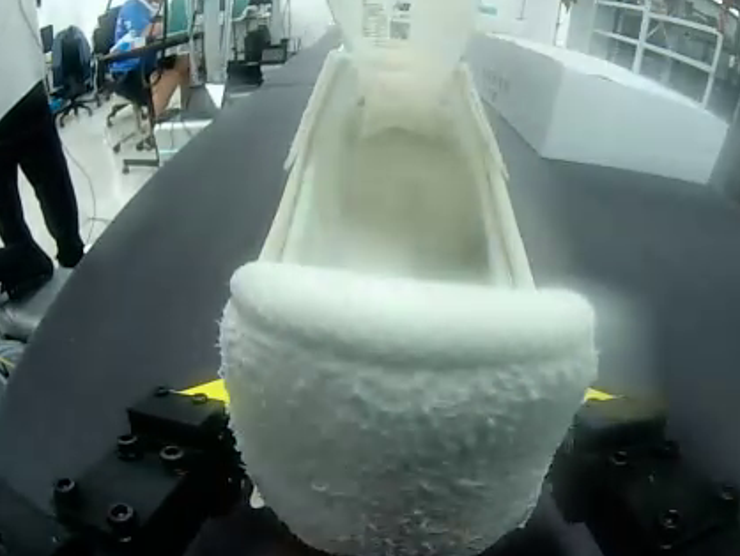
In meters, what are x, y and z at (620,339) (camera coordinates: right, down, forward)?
(0.132, 0.036, 0.165)

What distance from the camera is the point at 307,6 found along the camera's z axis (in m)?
3.219

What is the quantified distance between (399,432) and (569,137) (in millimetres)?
376

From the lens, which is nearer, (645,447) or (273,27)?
(645,447)

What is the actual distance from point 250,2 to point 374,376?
13.895 ft

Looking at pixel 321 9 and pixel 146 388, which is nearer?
pixel 146 388

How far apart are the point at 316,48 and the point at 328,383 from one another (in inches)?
40.75

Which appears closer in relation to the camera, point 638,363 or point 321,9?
point 638,363

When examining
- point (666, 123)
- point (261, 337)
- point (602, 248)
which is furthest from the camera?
point (666, 123)

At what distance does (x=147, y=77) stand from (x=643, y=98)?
2.354 metres

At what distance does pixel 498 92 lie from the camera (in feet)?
1.477

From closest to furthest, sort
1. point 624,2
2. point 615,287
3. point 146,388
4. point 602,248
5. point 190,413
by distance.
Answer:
1. point 190,413
2. point 146,388
3. point 615,287
4. point 602,248
5. point 624,2

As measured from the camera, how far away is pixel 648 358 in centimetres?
15.4

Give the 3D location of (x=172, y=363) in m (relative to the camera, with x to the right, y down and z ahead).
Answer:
(-0.090, 0.041, 0.151)

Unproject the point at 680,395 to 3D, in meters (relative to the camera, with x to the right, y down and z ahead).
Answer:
(0.154, 0.066, 0.134)

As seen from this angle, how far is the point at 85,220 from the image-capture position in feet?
5.015

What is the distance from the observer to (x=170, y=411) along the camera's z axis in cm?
7.1

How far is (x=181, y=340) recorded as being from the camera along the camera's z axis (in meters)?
0.161

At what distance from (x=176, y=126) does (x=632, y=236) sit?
79.59 inches

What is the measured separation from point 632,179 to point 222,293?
1.324 feet

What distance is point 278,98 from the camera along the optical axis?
46.5 centimetres

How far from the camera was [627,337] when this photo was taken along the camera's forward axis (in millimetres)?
166

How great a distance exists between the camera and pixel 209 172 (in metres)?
0.288
